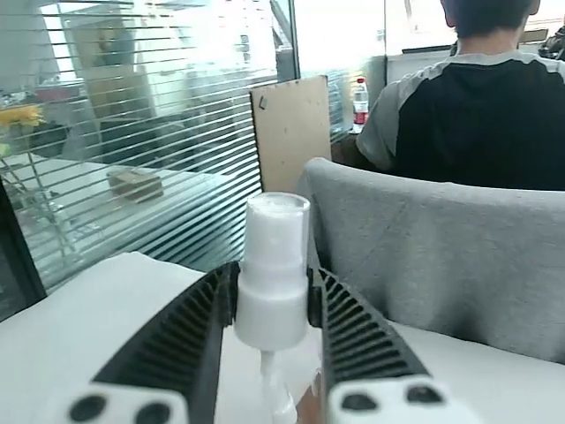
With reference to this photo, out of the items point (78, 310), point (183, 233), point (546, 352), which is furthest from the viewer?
point (183, 233)

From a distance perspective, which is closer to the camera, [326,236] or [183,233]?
[326,236]

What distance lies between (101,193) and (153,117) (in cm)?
22.7

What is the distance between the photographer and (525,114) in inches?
25.77

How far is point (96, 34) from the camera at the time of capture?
0.829m

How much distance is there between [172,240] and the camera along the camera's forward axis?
1.049m

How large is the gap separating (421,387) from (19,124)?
0.843 m

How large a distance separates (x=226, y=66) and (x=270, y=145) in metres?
0.263

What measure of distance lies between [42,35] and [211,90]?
18.27 inches

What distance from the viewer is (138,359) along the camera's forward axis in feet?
0.277

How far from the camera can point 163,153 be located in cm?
100.7

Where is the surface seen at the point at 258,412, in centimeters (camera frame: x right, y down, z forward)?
(-3.5, 21.4, 42.9)

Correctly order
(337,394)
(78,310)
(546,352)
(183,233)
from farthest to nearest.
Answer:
(183,233) > (78,310) > (546,352) > (337,394)

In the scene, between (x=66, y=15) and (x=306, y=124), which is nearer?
(x=66, y=15)

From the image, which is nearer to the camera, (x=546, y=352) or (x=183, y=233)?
(x=546, y=352)

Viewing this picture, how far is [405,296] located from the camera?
56.2 centimetres

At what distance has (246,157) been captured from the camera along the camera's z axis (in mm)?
1302

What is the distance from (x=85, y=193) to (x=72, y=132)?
128 millimetres

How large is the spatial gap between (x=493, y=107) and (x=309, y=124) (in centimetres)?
82.4

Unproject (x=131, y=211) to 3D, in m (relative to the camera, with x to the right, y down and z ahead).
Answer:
(-0.374, -0.002, 0.942)

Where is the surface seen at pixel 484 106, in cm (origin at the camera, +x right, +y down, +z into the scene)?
(32.9, -18.0, 68.0)

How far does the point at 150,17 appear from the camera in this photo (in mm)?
940

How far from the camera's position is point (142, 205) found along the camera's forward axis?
0.966 metres
